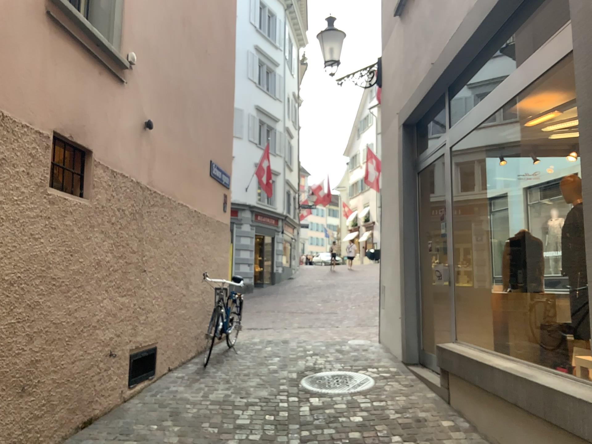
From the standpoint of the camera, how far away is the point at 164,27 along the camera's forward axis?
4.89m

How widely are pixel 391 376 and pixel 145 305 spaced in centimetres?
243

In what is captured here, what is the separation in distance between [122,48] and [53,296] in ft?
7.09

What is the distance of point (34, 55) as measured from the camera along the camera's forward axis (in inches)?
117

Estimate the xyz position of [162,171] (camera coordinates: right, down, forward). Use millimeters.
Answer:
(-1282, -506, 4961)

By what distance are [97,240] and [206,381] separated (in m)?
1.82

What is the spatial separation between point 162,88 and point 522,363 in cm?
393

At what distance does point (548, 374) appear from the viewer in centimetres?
277

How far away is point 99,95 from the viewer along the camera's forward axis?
12.3 ft

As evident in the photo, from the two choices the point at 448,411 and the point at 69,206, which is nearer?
the point at 69,206

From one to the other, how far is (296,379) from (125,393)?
1.60 m

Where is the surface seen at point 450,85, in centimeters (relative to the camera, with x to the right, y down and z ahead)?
(137, -117, 430)

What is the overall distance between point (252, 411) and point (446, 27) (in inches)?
138

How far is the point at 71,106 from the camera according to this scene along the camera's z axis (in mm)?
3379

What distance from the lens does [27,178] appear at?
9.50ft

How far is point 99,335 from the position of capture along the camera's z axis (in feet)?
12.2

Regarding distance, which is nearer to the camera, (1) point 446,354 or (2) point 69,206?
(2) point 69,206

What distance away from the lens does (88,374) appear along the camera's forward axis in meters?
3.57

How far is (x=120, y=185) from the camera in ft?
13.4

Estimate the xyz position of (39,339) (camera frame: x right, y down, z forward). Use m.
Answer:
(-1.52, 0.71, 3.02)
